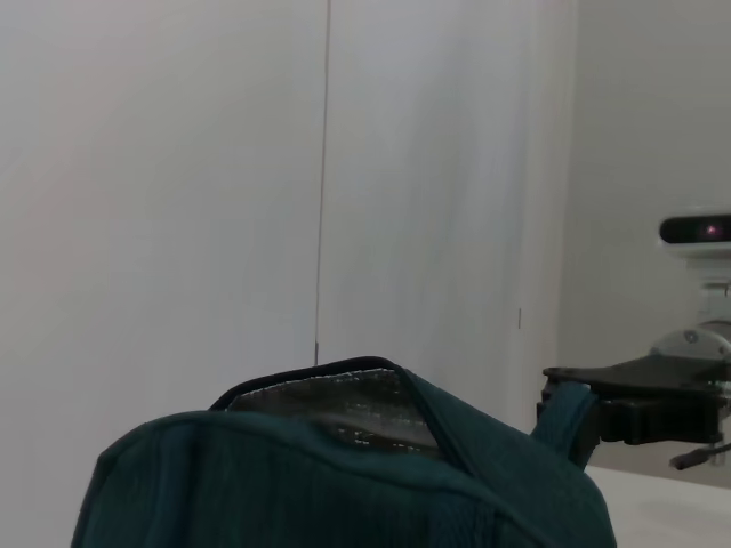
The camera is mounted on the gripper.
Seen from the camera, which is farther off, point (569, 284) or point (35, 120)? point (569, 284)
Say how far point (463, 109) is from point (235, 329). Measure in inches. Leave out the unit. 23.0
From where the camera stands, is point (235, 329) or point (690, 179) closer? point (235, 329)
distance camera point (38, 446)
Measure in inches. Leave out the unit. 17.5
Estimate depth: point (48, 328). Measure in inches. Leave out the unit. 17.5
What distance separates point (463, 109) from the camera in inches? Leave out the unit. 40.9
I'd like to know the distance between point (48, 328) and point (569, 284). Measure in inches. Leave out the unit. 57.0
